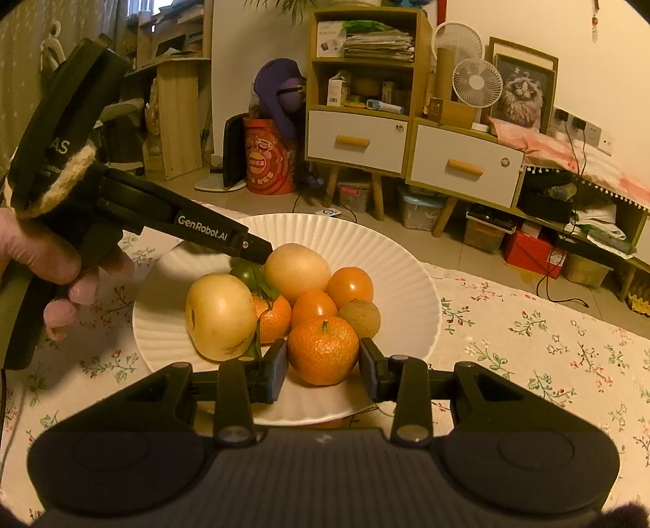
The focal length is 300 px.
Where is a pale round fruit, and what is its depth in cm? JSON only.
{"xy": [294, 268], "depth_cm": 21.0}
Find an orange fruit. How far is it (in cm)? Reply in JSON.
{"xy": [323, 347], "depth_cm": 13.6}
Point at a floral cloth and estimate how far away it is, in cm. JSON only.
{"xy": [565, 356], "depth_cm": 19.8}
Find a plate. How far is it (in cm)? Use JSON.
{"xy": [407, 301], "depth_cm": 21.1}
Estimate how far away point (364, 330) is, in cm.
18.2
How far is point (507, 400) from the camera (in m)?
0.07
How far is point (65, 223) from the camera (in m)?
0.11
